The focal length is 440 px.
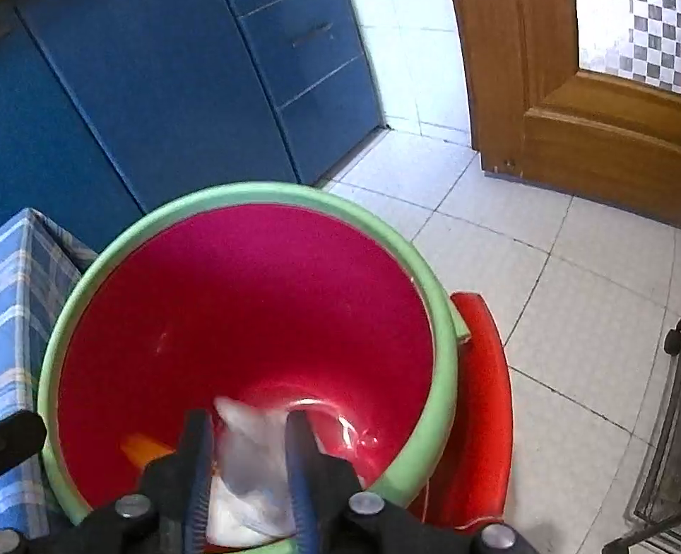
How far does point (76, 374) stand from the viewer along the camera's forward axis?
0.785ft

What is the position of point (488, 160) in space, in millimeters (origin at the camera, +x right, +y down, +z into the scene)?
(386, -295, 1039)

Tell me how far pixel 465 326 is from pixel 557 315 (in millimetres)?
662

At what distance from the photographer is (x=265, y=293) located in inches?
13.73

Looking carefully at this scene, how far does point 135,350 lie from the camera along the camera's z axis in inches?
11.76

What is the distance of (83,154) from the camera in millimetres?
621

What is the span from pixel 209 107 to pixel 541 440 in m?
0.86

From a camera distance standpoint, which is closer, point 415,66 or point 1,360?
point 1,360

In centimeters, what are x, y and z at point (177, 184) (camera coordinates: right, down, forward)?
(-31.5, -18.7, 80.2)

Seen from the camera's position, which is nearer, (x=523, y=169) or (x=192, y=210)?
(x=192, y=210)

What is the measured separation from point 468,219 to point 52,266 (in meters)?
0.87

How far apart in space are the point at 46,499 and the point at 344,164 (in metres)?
1.16

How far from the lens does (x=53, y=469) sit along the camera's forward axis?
0.566ft

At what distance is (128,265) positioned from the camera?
0.28 meters

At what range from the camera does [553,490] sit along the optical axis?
57.2cm

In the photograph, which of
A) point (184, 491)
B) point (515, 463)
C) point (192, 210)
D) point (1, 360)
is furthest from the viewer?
point (515, 463)

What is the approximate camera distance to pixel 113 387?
0.27 m

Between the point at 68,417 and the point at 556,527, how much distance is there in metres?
0.67

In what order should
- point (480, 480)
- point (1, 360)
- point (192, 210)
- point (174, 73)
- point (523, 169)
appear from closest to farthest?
point (480, 480)
point (1, 360)
point (192, 210)
point (174, 73)
point (523, 169)

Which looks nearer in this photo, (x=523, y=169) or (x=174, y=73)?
(x=174, y=73)

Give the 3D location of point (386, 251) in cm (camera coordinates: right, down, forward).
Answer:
(2.8, -1.6, 26.2)

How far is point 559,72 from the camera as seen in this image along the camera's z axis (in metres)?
0.76

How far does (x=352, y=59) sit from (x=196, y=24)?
0.49 metres
